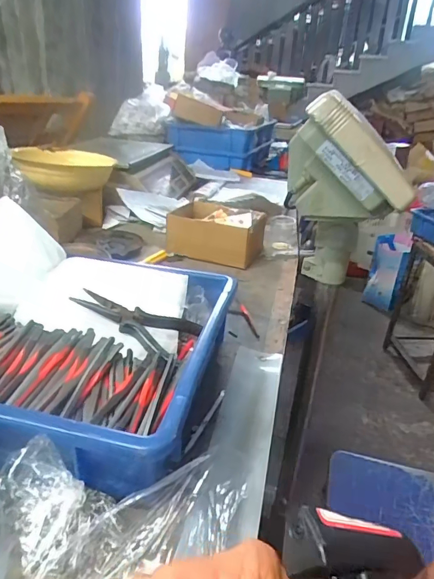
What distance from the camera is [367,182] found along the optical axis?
0.482m

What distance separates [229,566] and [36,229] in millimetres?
411

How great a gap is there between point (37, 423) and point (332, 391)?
1.244 metres

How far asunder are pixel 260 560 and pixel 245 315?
402mm

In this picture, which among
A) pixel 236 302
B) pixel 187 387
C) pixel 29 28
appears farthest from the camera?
pixel 29 28

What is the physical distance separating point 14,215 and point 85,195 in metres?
0.367

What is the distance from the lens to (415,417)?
133.8 centimetres

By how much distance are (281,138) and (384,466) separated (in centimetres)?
134.2

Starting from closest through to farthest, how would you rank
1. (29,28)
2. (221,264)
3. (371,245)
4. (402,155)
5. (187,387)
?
(187,387) → (221,264) → (29,28) → (371,245) → (402,155)

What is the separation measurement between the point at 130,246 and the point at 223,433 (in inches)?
17.87

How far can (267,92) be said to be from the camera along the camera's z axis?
2.303 m

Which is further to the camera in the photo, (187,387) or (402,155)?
(402,155)

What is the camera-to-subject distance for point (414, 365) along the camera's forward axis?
1.598m

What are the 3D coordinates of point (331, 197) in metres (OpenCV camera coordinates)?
(0.137, -0.110, 0.519)

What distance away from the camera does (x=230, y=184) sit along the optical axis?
1.198 m

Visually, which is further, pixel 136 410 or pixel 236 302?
pixel 236 302

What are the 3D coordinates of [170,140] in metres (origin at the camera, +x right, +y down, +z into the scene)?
(-0.145, -0.468, 1.367)

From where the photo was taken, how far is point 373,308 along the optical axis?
197.3cm

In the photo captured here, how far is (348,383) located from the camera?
4.811ft

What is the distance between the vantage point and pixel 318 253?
2.135 feet

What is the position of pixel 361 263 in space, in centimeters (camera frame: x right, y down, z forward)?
(70.3, -12.6, 212.1)

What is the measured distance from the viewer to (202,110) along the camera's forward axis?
129.1 cm
